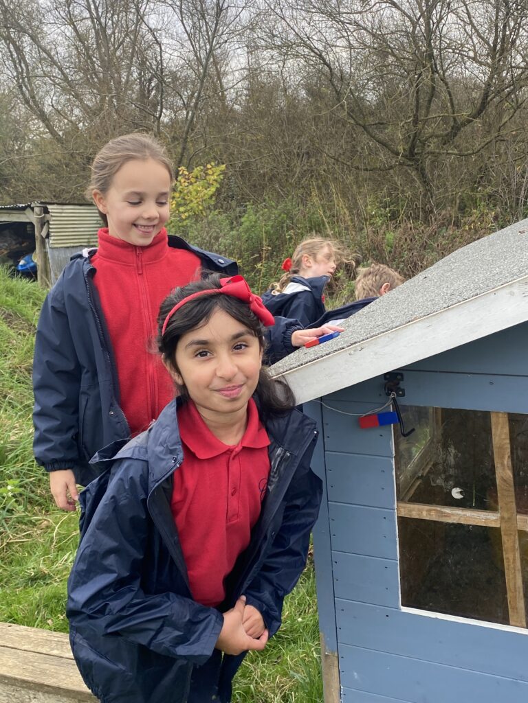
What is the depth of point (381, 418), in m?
1.968
